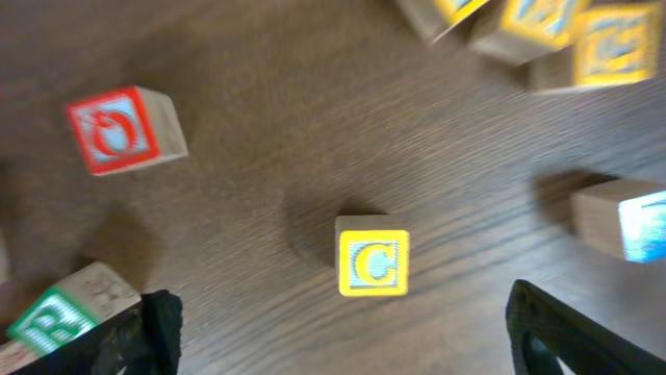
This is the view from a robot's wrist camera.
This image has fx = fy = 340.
A curtain drawn across the picture starting from the left side would cover which first, the cube at (618, 206) or the block at (126, 125)?
Options: the block | the cube
the block
Which has less clearance from the photo's bottom edge, the cube at (618, 206) or the block at (126, 125)?
Options: the cube | the block
the cube
Which side of the cube at (618, 206), left or right from the camera's view, can a gripper come in from sideways with no risk of bumping the block at (126, 125)?
Options: left | right
right
With y measured upward from the image's bottom edge, which of the block at (126, 125) or the cube at (618, 206) comes first when sorting by y ascending?
Options: the cube | the block
the cube
